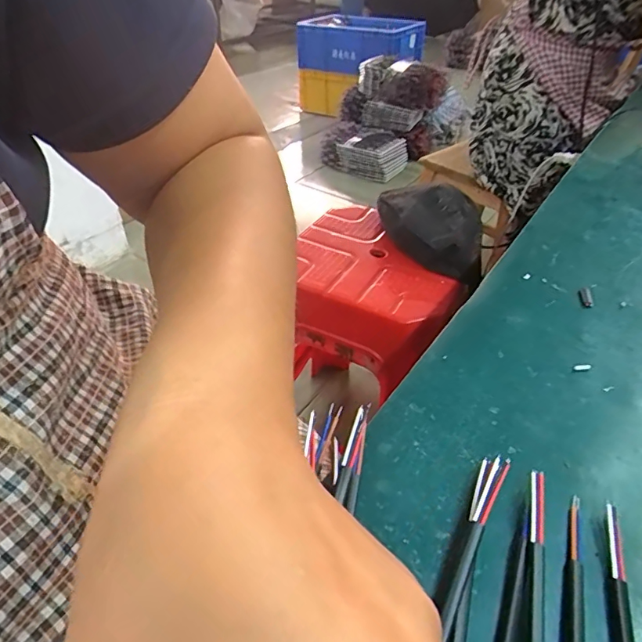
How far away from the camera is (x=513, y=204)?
3.479 feet

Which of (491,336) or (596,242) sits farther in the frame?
(596,242)

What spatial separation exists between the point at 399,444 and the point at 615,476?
3.64 inches

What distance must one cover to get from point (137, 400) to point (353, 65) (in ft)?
8.377

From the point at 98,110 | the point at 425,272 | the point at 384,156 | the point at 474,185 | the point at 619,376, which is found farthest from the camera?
the point at 384,156

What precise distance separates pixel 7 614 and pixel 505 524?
202 mm

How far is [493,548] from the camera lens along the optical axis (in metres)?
0.184

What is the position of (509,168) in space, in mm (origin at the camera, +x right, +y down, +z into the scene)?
(396, -320, 1020)

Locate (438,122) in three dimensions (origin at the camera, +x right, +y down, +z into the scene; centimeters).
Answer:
(60.9, -102.5, 251.0)

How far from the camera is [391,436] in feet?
0.727

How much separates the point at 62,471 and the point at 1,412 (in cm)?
3.7

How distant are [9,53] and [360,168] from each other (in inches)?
83.93

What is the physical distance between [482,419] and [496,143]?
924mm

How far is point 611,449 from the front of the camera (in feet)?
0.717

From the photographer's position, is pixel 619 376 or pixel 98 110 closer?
pixel 98 110

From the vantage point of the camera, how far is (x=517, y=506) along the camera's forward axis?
0.649 feet

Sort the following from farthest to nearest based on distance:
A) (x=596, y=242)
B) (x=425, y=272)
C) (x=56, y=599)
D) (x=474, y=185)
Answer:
(x=474, y=185), (x=425, y=272), (x=596, y=242), (x=56, y=599)

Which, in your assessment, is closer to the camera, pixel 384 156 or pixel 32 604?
pixel 32 604

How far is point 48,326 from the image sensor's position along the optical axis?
0.244 meters

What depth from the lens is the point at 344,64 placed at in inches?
95.61

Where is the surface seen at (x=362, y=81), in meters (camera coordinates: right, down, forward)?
(0.187, -1.090, 2.207)

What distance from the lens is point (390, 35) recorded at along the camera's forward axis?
2.332 m

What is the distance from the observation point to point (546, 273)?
1.079 feet
